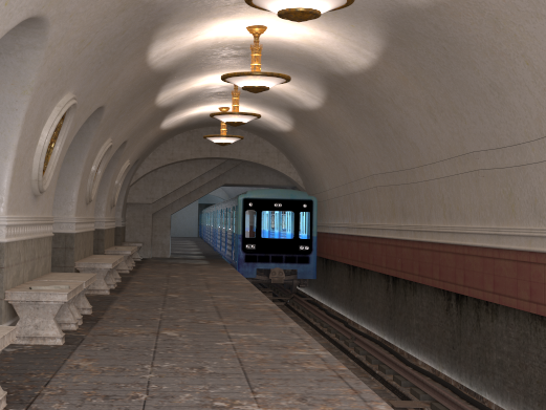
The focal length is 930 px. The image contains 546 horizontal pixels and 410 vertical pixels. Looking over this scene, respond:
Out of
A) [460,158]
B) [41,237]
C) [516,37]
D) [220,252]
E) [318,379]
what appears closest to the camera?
[318,379]

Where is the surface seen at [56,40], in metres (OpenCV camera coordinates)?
(-1.96, -1.49, 8.22)

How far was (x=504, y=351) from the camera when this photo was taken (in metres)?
11.8

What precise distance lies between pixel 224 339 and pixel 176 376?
2434 millimetres

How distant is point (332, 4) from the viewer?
8.34m

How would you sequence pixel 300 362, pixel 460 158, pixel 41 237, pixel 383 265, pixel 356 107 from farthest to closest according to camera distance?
pixel 383 265 > pixel 356 107 > pixel 460 158 > pixel 41 237 > pixel 300 362

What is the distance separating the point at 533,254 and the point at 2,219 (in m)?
5.76

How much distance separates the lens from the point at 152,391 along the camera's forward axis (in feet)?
22.0

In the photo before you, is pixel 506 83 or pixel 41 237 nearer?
pixel 506 83

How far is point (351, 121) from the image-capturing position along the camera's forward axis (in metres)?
17.4

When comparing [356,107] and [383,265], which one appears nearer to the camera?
[356,107]

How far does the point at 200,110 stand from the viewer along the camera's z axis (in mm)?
22952

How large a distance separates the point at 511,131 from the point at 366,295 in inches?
393

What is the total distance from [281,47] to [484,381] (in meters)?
5.82

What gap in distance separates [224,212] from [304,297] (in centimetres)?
631

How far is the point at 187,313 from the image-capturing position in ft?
40.5

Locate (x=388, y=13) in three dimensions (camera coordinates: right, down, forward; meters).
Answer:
(1.35, -2.25, 10.94)

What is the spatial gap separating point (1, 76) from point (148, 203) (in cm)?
2070

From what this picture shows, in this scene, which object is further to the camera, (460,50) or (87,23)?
(460,50)

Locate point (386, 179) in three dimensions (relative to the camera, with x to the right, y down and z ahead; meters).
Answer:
(2.06, -0.47, 17.28)

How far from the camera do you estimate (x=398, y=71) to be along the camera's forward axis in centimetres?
1283

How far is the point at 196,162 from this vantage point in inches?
1117

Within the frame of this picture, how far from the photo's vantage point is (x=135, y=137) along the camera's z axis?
2049 centimetres
